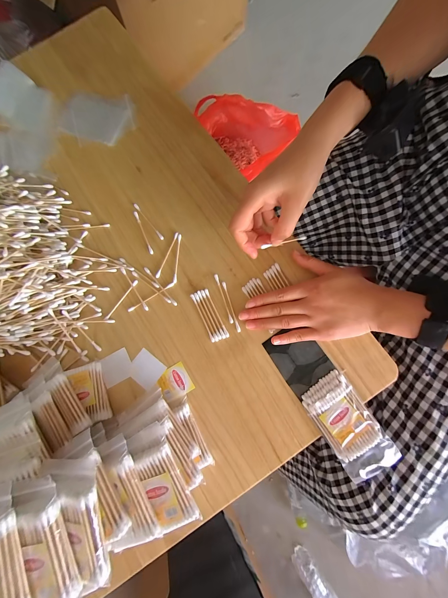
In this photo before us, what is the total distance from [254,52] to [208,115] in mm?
820

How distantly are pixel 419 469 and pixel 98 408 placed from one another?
39.0 centimetres

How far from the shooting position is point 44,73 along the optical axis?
15.80 inches

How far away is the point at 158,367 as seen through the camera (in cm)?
30.1

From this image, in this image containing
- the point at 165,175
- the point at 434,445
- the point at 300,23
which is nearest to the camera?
the point at 434,445

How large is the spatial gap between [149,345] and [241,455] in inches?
7.09

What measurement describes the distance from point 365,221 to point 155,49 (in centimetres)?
129.8

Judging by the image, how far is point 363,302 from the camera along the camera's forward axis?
27.0cm

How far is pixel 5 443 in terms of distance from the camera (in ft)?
0.699

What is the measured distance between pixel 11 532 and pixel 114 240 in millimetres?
308

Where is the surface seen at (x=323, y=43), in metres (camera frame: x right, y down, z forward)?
(0.598, -1.539, 1.379)

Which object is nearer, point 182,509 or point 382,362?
point 182,509

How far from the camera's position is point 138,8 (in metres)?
0.821

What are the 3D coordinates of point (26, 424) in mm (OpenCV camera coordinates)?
(-191, 122, 222)

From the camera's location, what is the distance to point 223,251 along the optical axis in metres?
0.326

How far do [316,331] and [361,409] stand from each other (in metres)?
0.105

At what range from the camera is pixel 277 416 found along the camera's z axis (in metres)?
0.284

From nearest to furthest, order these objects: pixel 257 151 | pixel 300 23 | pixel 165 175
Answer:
pixel 165 175
pixel 257 151
pixel 300 23

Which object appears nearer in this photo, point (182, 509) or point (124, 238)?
point (182, 509)

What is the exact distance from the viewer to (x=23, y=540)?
0.177 meters

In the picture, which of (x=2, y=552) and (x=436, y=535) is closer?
(x=2, y=552)

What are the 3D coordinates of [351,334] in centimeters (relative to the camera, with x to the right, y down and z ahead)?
(15.8, 4.4, 28.3)

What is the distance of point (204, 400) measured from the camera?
29.2cm
